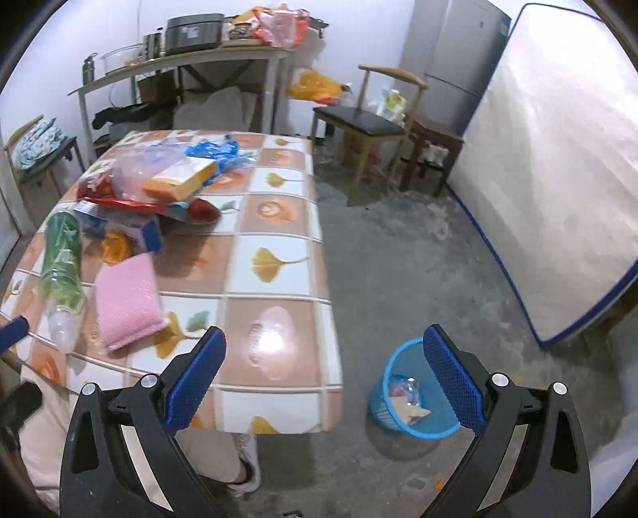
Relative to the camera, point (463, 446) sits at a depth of 52.5 cm.
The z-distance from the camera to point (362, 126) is 97.7 cm.
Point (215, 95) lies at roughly 114.4 cm from the camera.
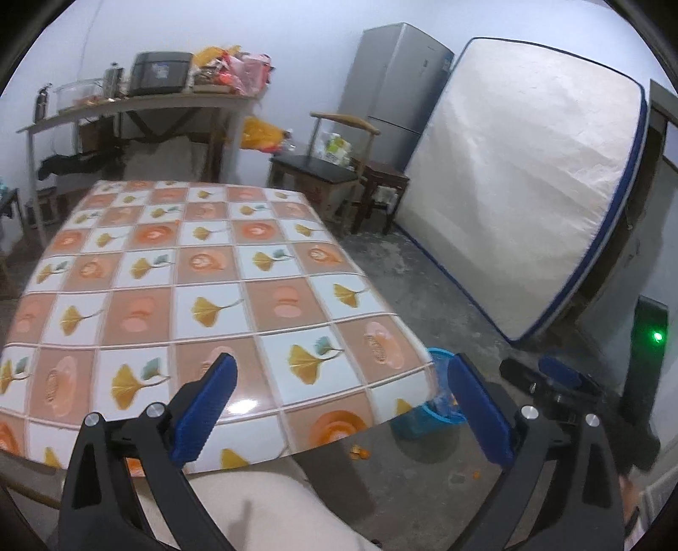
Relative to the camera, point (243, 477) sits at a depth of 17.8 cm.
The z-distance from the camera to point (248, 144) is 168.3 cm.
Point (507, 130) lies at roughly 113.1 cm from the camera.
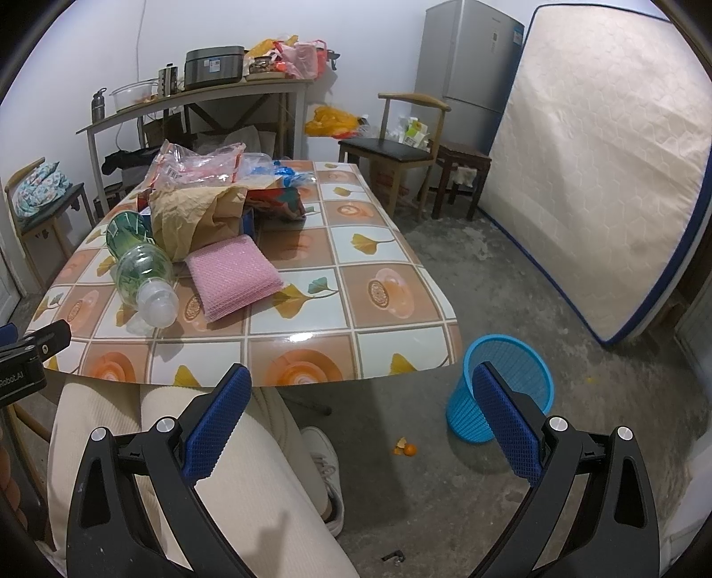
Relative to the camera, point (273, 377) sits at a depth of 21.5 cm.
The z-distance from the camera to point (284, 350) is 22.9 cm.
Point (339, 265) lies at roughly 32.3 cm from the camera.
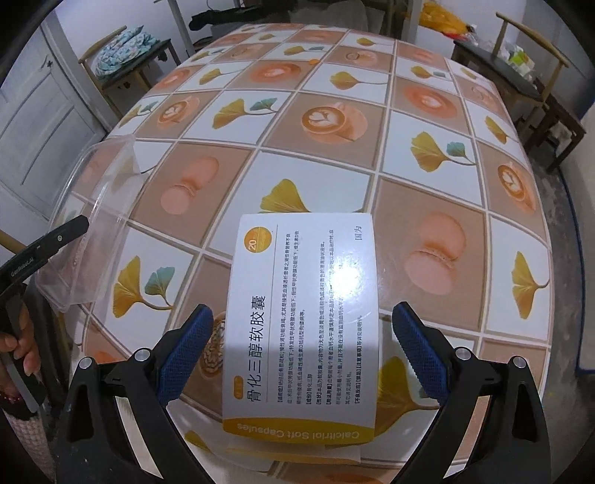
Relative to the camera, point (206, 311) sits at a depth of 10.2 cm.
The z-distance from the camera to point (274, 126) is 17.6 cm.
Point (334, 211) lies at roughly 14.0 cm from the camera.
